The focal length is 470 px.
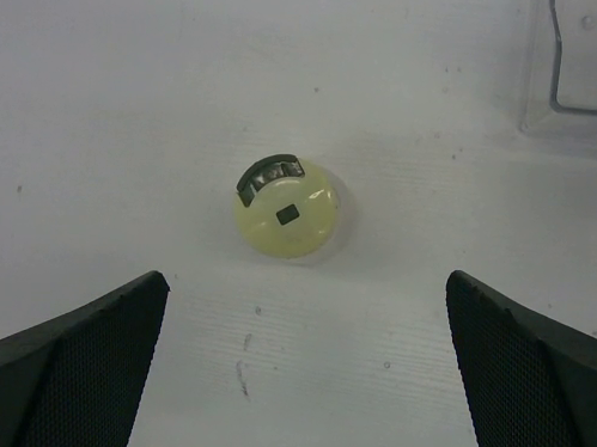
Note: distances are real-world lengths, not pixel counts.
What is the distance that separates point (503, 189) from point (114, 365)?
0.261 meters

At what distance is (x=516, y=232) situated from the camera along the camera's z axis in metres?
0.295

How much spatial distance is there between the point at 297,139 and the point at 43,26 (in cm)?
20.2

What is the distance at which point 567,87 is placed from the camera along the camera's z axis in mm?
293

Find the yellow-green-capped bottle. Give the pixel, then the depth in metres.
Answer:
(285,206), 0.206 metres

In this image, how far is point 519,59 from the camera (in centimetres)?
29.8

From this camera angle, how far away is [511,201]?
0.296 meters

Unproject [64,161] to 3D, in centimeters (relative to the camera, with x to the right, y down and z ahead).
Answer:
(-16.5, -4.3, 33.7)

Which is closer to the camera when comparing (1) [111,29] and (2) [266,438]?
(2) [266,438]

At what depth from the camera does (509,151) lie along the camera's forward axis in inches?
11.70

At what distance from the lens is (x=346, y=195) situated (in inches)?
12.20

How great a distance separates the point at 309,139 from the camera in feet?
1.031

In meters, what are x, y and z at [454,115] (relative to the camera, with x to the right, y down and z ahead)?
(0.103, -0.071, 0.302)

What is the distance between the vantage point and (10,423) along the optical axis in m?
0.078

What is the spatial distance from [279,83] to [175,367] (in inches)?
8.12

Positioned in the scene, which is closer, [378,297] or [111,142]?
[378,297]

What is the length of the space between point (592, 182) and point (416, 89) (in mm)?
129

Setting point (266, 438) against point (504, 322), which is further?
point (266, 438)
